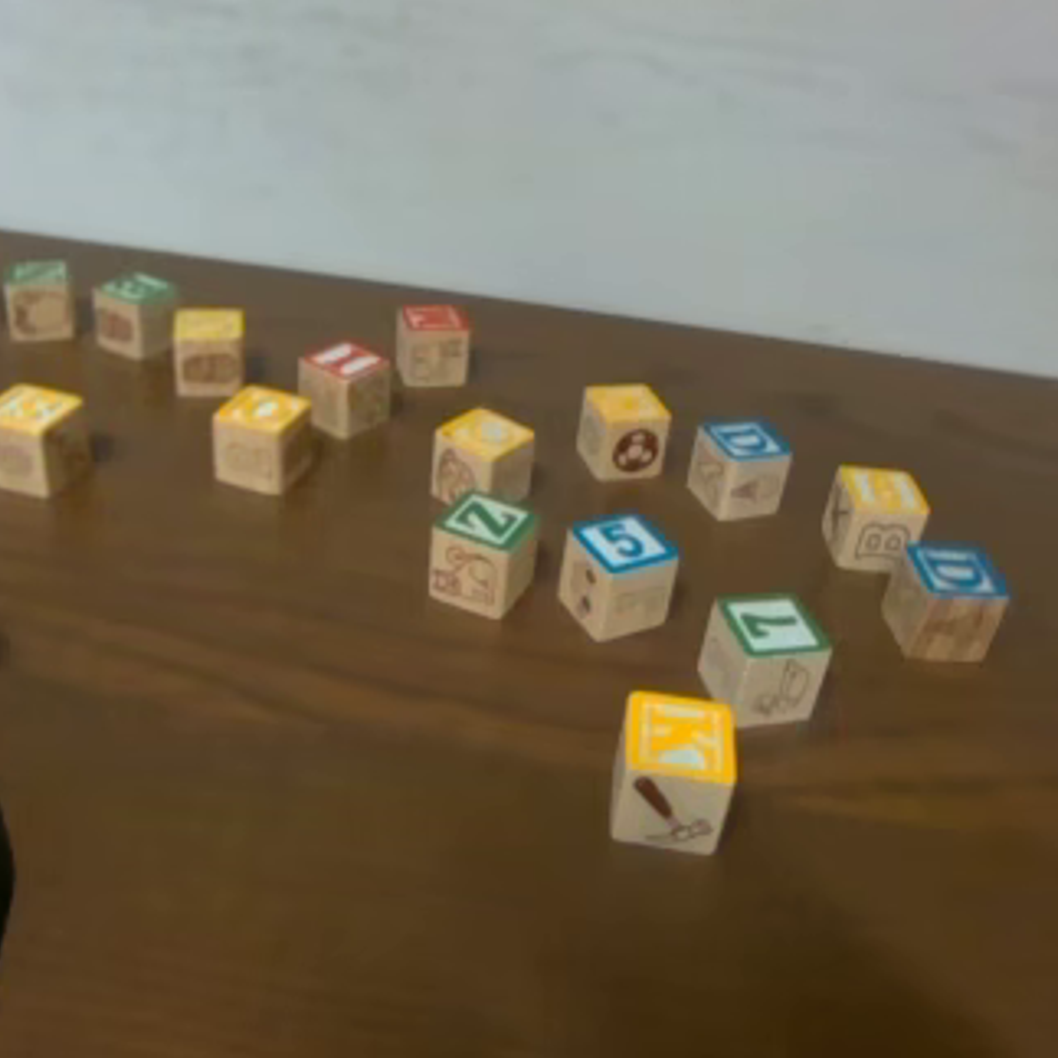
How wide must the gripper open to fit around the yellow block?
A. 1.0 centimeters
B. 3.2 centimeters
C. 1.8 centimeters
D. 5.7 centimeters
B. 3.2 centimeters
